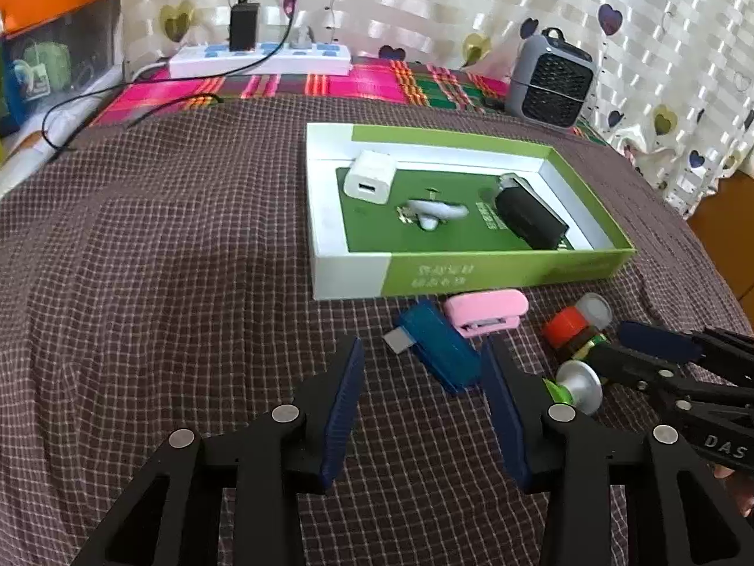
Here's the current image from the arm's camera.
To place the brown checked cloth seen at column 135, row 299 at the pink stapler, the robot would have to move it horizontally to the right in the image.
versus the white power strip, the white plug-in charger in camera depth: closer
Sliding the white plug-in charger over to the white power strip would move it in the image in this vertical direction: up.
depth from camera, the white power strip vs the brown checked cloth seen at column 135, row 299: farther
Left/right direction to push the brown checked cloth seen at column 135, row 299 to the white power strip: right.
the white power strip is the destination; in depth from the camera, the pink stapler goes farther
